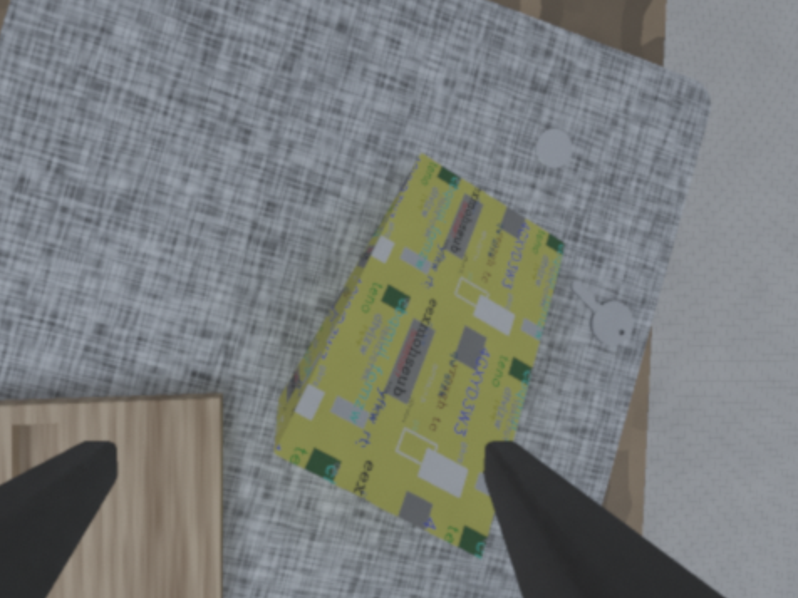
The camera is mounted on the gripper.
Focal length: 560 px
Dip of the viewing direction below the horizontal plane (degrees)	78°
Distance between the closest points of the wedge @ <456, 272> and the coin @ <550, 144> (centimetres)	3 centimeters
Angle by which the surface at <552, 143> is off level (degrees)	0°
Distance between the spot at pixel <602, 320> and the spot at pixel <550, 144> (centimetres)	12 centimeters
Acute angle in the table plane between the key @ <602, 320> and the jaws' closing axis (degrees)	35°
